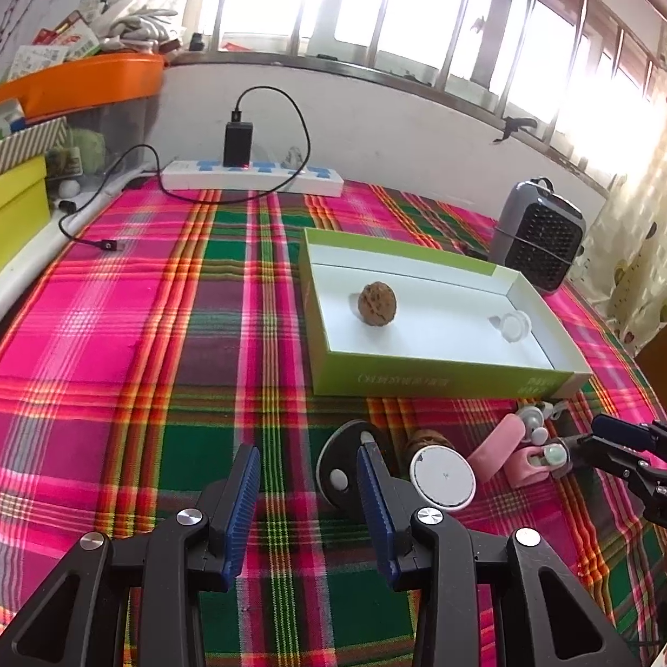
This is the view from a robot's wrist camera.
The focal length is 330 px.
If a laser pointer held at the walnut put its dot on the grey heater, in which direction across the image was it shining, left or right? right
From the camera's view, can you rule out the walnut being to the right of the black charger? no
If this image were a map with north pointing up, which of the black charger or the walnut would lie further north? the black charger
Measuring sideways from the grey heater, which edge of the frame, left or right, could a ruler reach in the shortest distance? right
